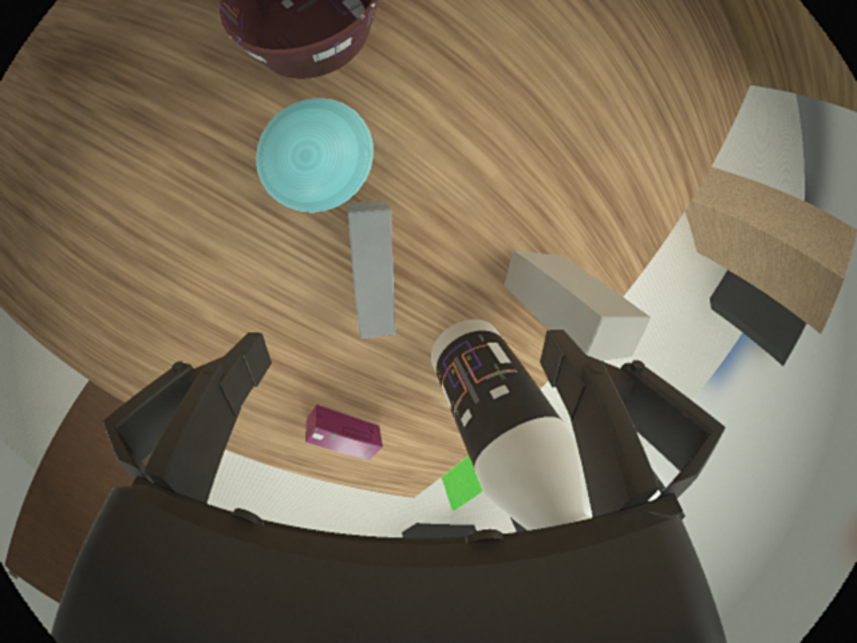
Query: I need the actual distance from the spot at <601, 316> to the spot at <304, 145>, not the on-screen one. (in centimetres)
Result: ~14.3 centimeters
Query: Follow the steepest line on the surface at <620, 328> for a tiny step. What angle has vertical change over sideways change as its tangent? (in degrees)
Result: ~0°
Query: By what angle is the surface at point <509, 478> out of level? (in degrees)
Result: ~65°
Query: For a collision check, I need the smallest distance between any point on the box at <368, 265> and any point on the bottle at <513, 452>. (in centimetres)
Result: ~4.5 centimeters
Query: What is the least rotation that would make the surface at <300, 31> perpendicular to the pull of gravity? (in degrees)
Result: ~0°
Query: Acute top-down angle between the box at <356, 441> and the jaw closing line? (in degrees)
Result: ~38°
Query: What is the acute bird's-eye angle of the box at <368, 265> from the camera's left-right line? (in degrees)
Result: ~89°
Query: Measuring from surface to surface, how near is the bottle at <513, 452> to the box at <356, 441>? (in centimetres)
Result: ~7.4 centimeters
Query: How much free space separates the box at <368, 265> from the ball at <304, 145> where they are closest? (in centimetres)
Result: ~0.5 centimeters
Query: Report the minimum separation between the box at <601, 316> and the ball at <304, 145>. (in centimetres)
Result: ~10.9 centimeters
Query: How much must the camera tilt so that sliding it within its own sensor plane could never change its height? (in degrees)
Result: ~34°
